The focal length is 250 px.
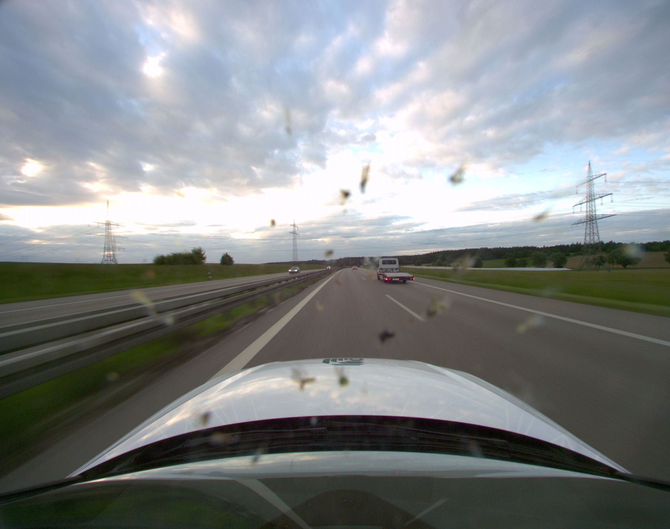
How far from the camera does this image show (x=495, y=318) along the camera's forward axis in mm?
6837

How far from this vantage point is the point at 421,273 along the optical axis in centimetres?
3644

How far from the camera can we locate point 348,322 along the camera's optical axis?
6.62 metres

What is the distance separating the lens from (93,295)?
17239mm

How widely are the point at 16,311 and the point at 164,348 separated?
13.2 m

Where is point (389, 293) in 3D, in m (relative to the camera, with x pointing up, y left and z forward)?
(-1.58, -2.65, 13.28)

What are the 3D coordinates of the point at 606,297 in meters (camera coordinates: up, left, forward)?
(-1.44, -11.32, 10.66)

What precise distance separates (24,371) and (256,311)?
5936 mm

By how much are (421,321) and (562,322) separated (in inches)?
138

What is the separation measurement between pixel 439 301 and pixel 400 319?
4.02m

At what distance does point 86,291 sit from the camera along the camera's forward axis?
1952 cm

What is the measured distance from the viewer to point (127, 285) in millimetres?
23364

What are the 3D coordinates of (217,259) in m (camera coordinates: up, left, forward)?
(0.92, 30.92, 63.41)

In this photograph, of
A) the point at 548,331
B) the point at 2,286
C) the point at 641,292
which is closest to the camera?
the point at 548,331

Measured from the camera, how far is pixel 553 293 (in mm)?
11527

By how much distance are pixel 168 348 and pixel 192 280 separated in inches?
1285

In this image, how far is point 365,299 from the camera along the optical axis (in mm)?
11016

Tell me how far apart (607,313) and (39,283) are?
3187 centimetres

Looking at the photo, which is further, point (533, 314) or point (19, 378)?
point (533, 314)

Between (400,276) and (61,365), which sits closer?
(61,365)

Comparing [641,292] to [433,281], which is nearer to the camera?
[641,292]

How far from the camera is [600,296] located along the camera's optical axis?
10.6 meters

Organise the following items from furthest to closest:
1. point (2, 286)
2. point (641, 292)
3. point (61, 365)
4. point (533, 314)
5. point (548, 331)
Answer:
1. point (2, 286)
2. point (641, 292)
3. point (533, 314)
4. point (548, 331)
5. point (61, 365)
